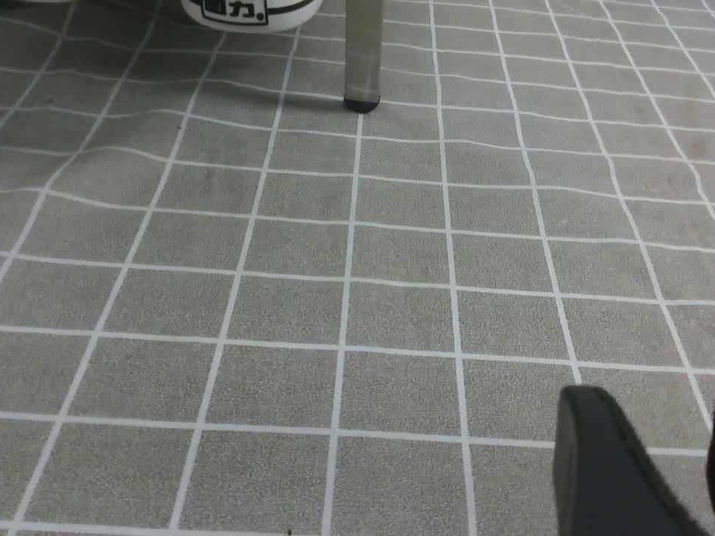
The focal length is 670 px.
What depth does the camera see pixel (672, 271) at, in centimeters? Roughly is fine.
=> Somewhere near 31 cm.
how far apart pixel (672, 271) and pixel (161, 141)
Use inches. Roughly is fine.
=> Around 11 in.
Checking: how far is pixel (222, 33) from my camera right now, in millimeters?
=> It's about 462 mm away.
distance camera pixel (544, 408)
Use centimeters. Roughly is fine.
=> 25 cm, roughly.
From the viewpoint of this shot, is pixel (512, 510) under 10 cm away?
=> No.
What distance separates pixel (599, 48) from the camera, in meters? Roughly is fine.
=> It's roughly 0.48 m from the lens.
